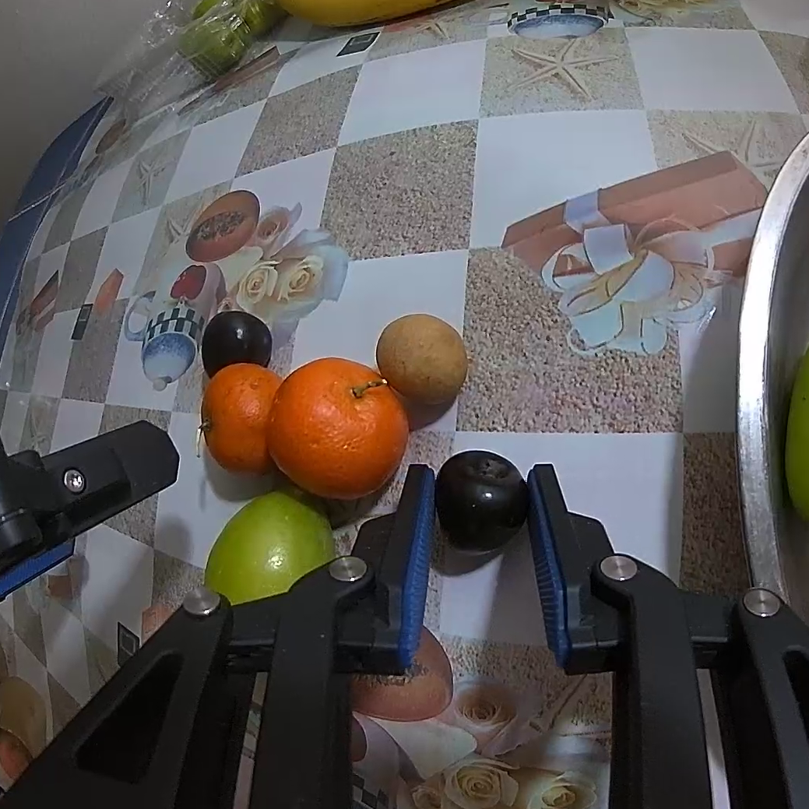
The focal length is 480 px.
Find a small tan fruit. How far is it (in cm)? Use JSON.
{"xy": [423, 360], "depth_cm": 12.7}
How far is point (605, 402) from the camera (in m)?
0.13
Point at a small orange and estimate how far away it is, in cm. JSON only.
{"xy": [336, 420], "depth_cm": 11.7}
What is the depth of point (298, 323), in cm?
17.2
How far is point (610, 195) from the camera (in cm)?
15.1
